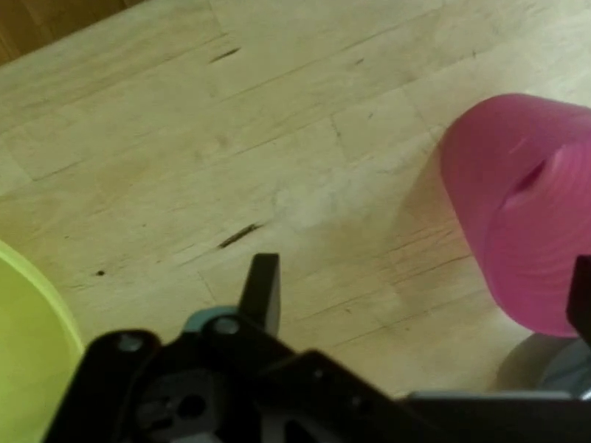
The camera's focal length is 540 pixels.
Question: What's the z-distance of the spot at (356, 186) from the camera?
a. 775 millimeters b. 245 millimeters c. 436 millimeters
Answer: b

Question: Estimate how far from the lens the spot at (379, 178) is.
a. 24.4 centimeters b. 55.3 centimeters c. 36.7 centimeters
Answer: a

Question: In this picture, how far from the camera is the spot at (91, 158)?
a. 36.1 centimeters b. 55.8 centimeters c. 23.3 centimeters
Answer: c

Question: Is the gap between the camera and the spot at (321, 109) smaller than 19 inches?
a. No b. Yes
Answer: b

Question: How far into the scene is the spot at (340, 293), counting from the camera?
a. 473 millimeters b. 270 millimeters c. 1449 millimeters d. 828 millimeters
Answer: b

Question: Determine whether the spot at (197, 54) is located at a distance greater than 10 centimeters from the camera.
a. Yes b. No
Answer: a

